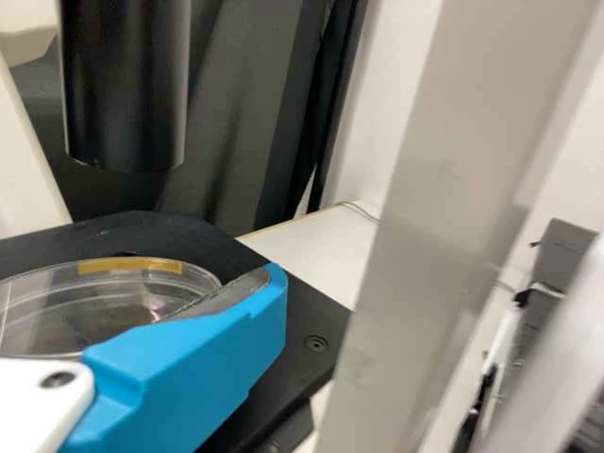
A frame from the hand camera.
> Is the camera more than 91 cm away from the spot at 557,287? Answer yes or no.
No.
